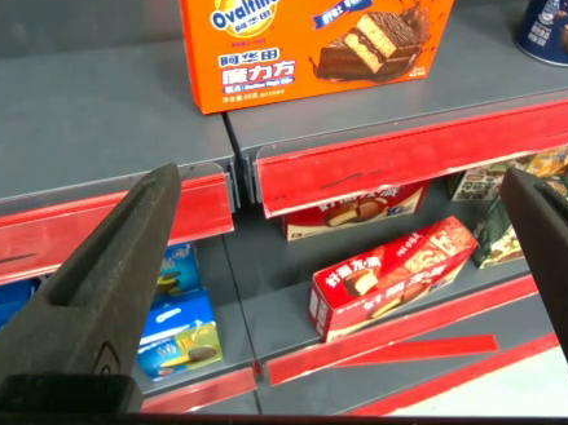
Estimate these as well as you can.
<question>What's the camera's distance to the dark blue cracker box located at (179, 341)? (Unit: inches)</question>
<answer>Somewhere near 19.0 in.</answer>
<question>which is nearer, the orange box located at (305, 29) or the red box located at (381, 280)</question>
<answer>Going with the orange box.</answer>
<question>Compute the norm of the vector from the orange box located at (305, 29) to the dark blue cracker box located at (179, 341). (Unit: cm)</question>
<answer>38.5 cm or so.</answer>
